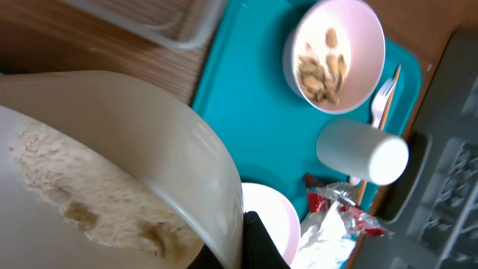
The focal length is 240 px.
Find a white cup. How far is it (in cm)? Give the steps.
Pixel: (364, 152)
Edge pixels: (354, 176), (370, 126)
Span in the image = √((370 − 354)² + (176 − 126)²) = 52 px
Real span ≈ 6.3 cm
Distance from the camera = focal length × real span / span in the image = 240 × 6.3 / 52 = 29.1 cm
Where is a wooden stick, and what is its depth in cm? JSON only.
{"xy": [399, 68], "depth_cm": 34.4}
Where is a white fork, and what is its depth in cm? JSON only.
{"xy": [382, 96], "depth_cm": 34.2}
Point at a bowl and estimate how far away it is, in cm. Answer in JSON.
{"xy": [266, 202], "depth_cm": 32.0}
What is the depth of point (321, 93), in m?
0.296
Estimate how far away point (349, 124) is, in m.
0.311
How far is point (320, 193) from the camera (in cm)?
30.2
